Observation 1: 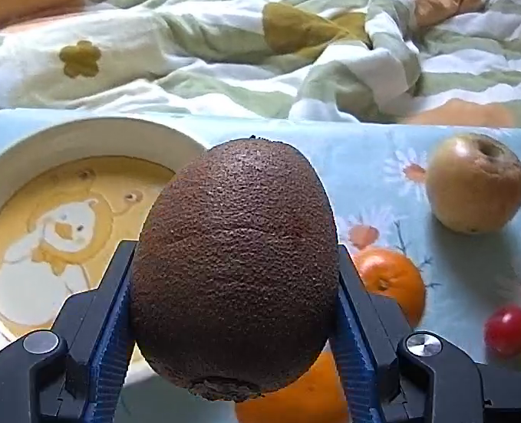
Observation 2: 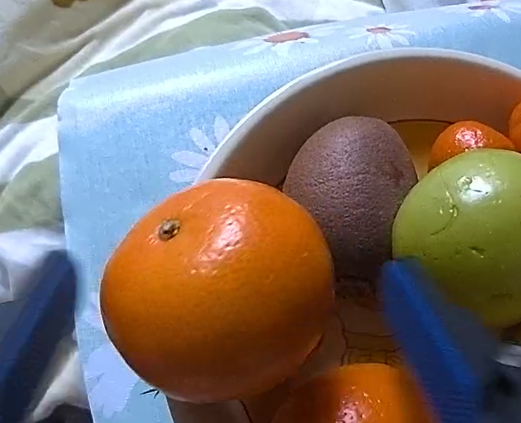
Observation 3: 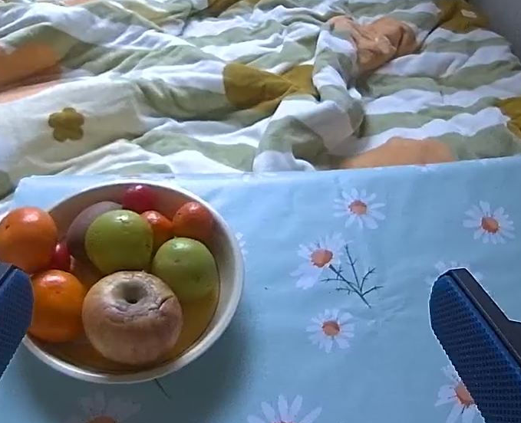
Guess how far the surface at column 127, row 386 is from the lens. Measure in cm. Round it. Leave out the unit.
34

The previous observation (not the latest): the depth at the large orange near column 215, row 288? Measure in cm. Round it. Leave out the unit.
10

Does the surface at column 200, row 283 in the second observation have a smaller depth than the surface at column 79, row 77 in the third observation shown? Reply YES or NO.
YES

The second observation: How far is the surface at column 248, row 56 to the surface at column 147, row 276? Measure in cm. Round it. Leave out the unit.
16

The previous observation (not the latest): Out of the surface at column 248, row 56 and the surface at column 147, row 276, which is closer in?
surface at column 147, row 276

